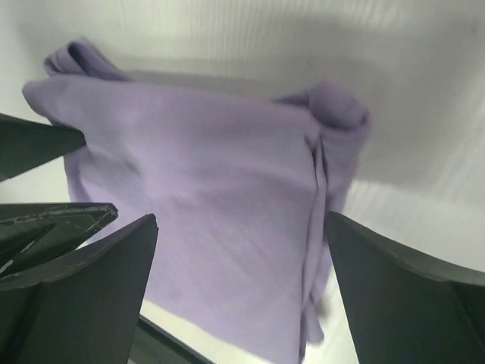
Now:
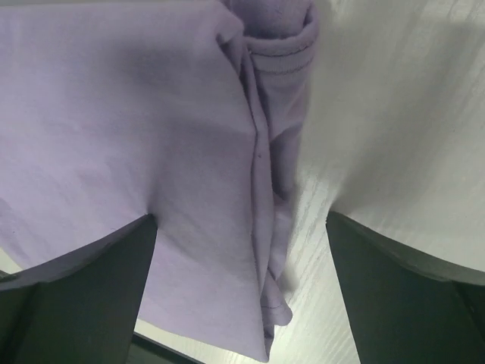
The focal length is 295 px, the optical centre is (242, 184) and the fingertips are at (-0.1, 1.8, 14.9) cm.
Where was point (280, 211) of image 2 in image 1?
[325, 247]
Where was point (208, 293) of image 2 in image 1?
[257, 305]
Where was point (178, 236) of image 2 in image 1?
[242, 257]
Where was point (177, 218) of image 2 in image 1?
[245, 243]
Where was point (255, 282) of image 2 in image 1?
[299, 302]
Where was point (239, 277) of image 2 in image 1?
[287, 295]
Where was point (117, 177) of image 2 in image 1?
[203, 205]
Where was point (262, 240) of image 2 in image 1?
[309, 268]
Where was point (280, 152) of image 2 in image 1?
[332, 201]
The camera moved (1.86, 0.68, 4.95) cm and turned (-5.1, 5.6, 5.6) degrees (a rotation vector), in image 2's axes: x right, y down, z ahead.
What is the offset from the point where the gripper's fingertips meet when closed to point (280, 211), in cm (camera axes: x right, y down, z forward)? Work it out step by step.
Match in image 1: (325, 247)
Lens distortion: small
With the camera's turn undone = (325, 247) rotated by (5.1, -5.6, -5.6) degrees = (298, 212)
Shift in x = 298 − 280 = 18 px
Pixels from centre = 298 − 242 = 56 px
Depth = (focal length × move right − pixels from centre × move ahead) ÷ shift = (295 × 1.86 − 56 × 4.95) ÷ 18 = (548.7 − 277.2) ÷ 18 = 271.5 ÷ 18 = 15.1 cm
Right of the camera = (x − centre x) × depth ÷ focal length = (280 − 242) × 15.1 ÷ 295 = 1.9 cm
Down from the camera = (y − centre y) × depth ÷ focal length = (211 − 184) × 15.1 ÷ 295 = 1.4 cm
Offset = (right, down, depth) − fingertips = (1.9, 1.4, 15.1) − (-0.1, 1.8, 14.9) = (2.0, -0.4, 0.2) cm
Would the fingertips close on that exact spot? maybe
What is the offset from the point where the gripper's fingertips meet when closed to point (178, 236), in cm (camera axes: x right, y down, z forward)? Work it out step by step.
Match in image 1: (242, 257)
Lens distortion: small
With the camera's turn undone = (242, 257) rotated by (5.1, -5.6, -5.6) degrees = (219, 231)
Shift in x = 219 − 178 = 41 px
Pixels from centre = 219 − 242 = -23 px
Depth = (focal length × move right − pixels from centre × move ahead) ÷ shift = (295 × 1.86 − (-23) × 4.95) ÷ 41 = (548.7 − (-113.85)) ÷ 41 = 662.55 ÷ 41 = 16.2 cm
Right of the camera = (x − centre x) × depth ÷ focal length = (178 − 242) × 16.2 ÷ 295 = -3.5 cm
Down from the camera = (y − centre y) × depth ÷ focal length = (236 − 184) × 16.2 ÷ 295 = 2.9 cm
Offset = (right, down, depth) − fingertips = (-3.5, 2.9, 16.2) − (-0.1, 1.8, 14.9) = (-3.4, 1.1, 1.3) cm
Would the fingertips close on that exact spot? maybe
